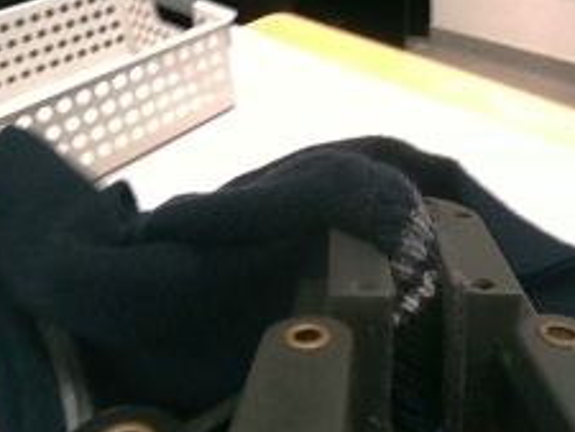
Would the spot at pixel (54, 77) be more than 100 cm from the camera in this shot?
no
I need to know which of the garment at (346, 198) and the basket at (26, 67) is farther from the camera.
The basket lies farther out.
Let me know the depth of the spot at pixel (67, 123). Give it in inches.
16.7 in.
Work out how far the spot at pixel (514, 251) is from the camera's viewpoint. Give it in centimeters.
Around 31.0 cm.
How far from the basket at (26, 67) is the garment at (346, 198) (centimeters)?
Around 57.0 cm, point to point.
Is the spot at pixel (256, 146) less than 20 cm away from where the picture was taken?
no
